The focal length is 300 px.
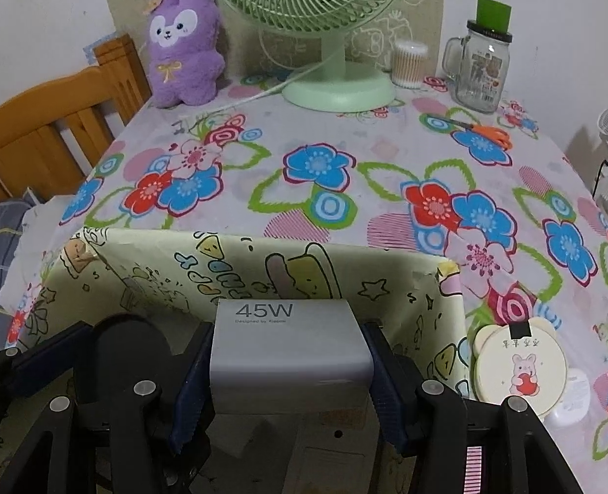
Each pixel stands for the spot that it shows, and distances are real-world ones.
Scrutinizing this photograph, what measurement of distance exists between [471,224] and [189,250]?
0.238 metres

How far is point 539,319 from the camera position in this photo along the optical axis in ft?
0.546

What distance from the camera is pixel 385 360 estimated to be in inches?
3.54

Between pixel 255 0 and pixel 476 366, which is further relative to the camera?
pixel 255 0

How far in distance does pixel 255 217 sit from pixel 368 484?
22.1 cm

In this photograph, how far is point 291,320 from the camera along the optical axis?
0.356 feet

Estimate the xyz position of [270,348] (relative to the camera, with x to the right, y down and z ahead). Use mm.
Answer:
(-11, 34, 96)

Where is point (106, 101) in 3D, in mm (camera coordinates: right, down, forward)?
(-418, -317, 490)

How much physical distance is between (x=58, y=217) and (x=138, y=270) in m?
0.407

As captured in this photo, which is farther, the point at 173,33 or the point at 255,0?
the point at 173,33

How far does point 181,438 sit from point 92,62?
2.223 ft

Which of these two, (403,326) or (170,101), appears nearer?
(403,326)

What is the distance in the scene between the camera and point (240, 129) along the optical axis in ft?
1.180

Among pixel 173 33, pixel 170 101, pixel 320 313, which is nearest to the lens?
pixel 320 313

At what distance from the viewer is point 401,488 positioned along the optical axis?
0.087 metres

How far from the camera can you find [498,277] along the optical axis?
21.0cm

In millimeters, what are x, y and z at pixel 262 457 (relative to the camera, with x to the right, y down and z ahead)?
(-22, 120, 141)

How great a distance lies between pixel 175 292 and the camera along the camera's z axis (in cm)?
15.4

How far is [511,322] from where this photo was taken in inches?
7.34

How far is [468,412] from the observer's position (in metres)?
0.068

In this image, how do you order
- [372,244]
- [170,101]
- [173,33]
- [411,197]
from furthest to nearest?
[170,101] > [173,33] > [411,197] > [372,244]

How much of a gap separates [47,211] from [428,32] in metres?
0.766

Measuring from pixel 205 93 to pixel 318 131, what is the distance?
0.691 feet
